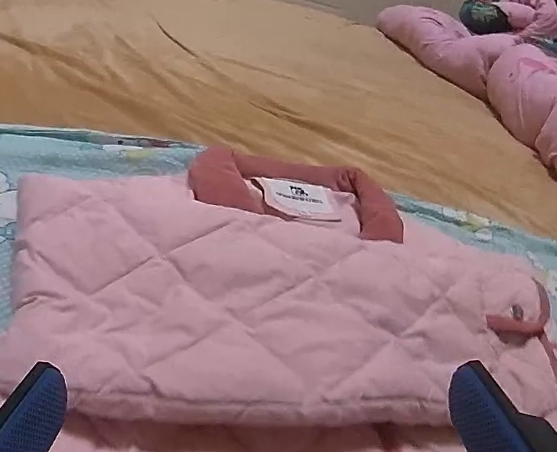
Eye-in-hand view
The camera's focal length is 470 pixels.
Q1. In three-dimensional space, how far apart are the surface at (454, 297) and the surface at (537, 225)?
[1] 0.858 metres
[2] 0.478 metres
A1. [2]

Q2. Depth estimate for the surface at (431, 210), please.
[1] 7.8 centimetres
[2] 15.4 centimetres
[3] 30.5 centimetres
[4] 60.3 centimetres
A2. [4]

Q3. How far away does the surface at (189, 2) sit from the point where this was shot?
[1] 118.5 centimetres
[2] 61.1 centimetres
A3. [1]

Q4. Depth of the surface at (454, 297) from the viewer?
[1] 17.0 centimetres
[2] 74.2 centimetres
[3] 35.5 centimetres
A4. [3]

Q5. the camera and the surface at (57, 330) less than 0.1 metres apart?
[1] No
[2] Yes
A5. [1]

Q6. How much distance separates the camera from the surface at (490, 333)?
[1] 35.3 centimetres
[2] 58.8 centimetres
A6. [1]

